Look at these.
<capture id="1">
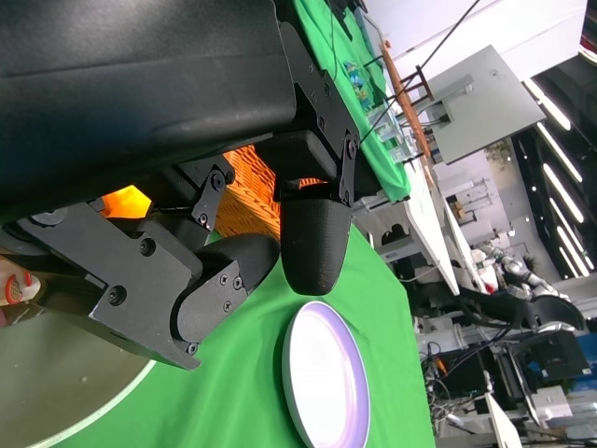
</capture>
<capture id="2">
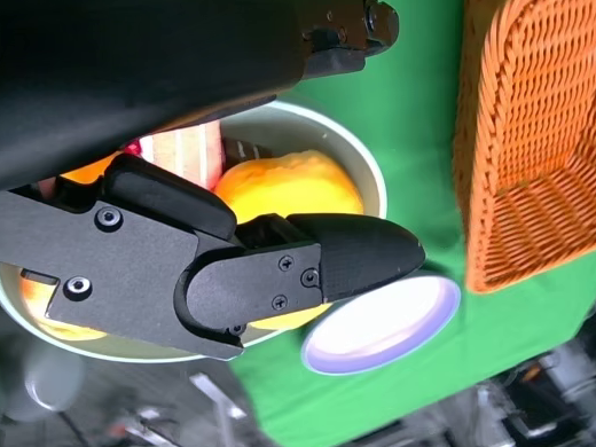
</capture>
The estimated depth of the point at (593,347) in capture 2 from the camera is 1.95 m.
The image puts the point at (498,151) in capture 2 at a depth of 0.26 m.
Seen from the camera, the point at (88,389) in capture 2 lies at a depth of 1.69 m.
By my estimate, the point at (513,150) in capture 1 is 4.85 m from the camera.
